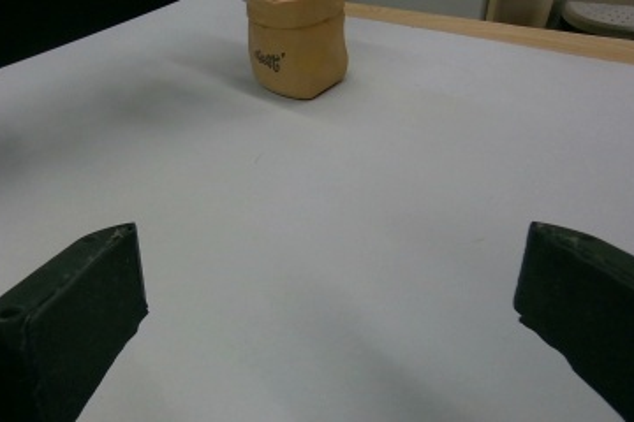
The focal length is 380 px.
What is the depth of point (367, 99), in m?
0.302
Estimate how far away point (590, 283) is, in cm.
7.2
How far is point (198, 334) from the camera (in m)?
0.173
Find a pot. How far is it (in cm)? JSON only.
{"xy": [296, 48], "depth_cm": 28.3}
